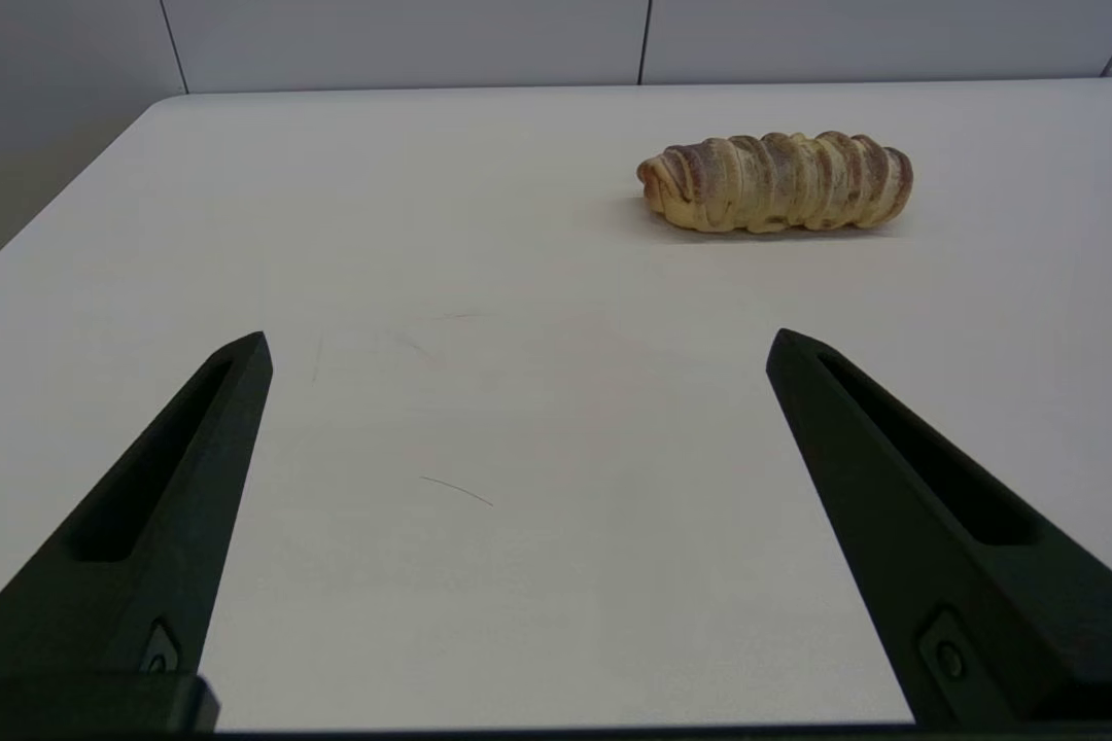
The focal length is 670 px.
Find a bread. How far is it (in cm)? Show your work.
Position in the image: (782, 181)
Edge pixels: (644, 187), (911, 176)
Apparent span = √((911 - 644)² + (187 - 176)²) = 267 px
Actual span ≈ 14.9 cm
Depth = focal length · actual span / apparent span = 670 · 14.9 / 267 = 37.4 cm
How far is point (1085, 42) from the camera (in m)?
0.578
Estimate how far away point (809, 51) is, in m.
0.579
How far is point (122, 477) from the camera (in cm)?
8.3
